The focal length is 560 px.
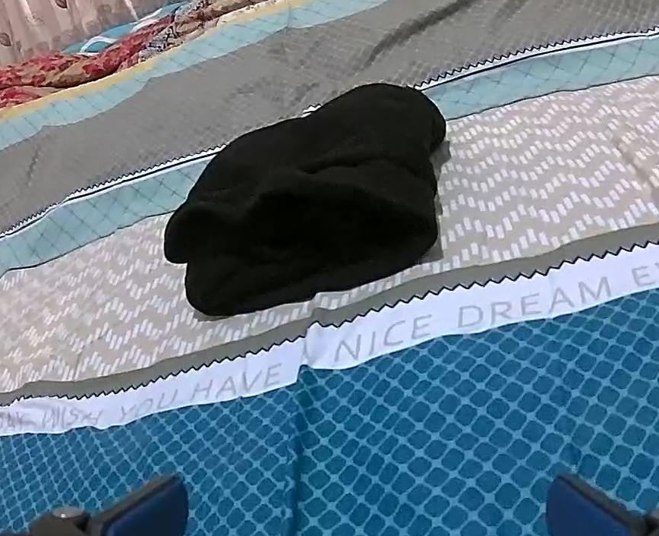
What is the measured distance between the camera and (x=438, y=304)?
12.77 inches

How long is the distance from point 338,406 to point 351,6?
0.63 metres

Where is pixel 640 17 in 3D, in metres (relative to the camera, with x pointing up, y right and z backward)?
(0.308, 0.353, -0.547)

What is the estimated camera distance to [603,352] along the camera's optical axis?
9.83 inches

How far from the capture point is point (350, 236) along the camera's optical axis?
373 millimetres

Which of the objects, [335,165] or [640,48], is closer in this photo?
[335,165]

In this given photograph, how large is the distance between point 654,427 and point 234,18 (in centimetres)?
83.9

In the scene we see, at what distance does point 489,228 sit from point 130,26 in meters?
1.21

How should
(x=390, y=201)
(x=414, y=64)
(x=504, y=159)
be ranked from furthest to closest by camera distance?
(x=414, y=64)
(x=504, y=159)
(x=390, y=201)

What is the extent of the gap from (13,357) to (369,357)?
0.36m

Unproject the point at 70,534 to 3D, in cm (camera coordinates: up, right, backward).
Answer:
(-4.0, -4.2, -7.6)

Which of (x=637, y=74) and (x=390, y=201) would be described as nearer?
(x=390, y=201)

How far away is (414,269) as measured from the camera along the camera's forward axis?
36.0 cm

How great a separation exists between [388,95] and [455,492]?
1.087 ft

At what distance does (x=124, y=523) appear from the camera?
0.313ft

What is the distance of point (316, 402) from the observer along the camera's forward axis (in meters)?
0.30

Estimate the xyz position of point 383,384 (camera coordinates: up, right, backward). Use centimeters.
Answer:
(-6.1, 2.8, -29.1)

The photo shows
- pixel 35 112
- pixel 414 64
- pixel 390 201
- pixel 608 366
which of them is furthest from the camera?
pixel 35 112

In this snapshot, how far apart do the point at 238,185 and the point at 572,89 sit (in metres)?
0.35

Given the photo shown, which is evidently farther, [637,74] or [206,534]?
[637,74]

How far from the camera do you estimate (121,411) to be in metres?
0.37

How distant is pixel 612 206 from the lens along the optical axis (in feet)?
1.12

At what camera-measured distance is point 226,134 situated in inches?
26.38
